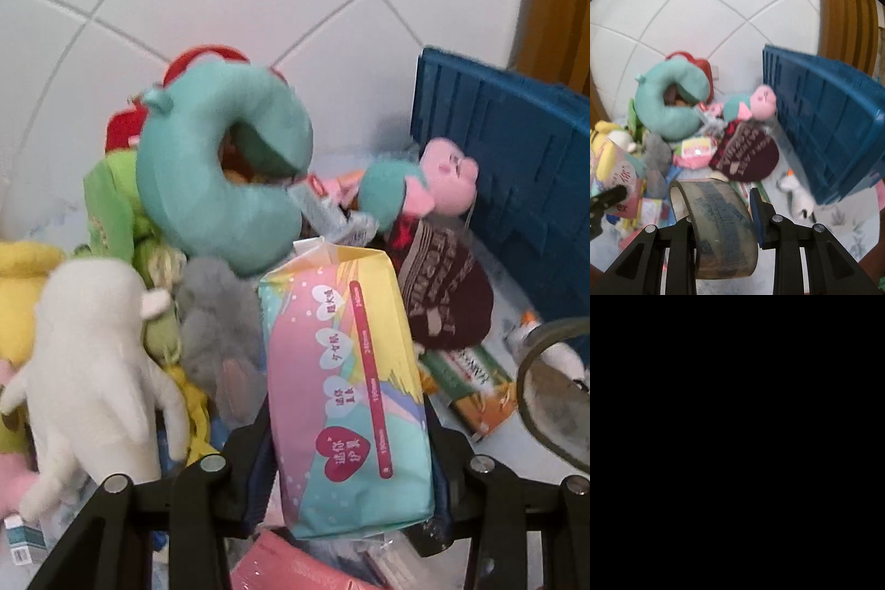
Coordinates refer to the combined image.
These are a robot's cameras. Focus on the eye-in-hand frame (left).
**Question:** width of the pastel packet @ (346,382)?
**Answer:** About 1.7 inches, judging by the image.

